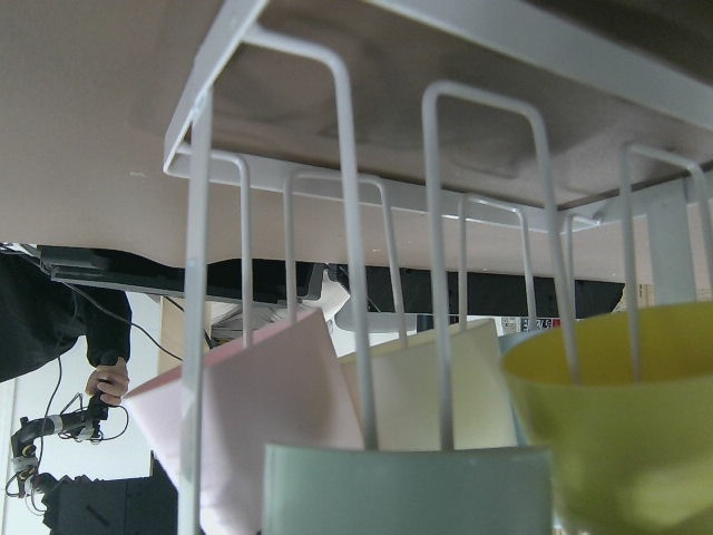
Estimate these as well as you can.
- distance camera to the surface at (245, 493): 5.9 inches
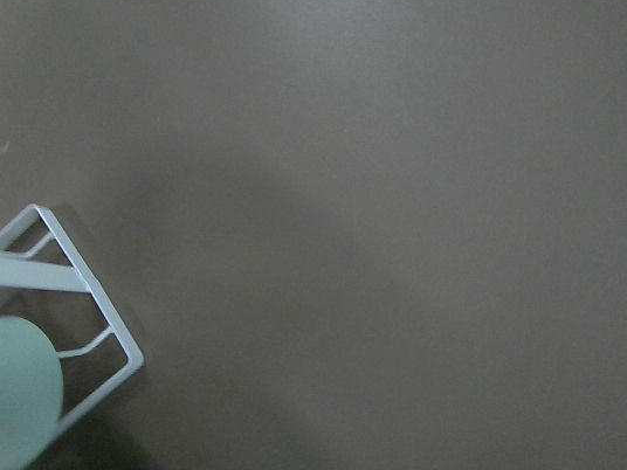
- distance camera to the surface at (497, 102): 12.9 inches
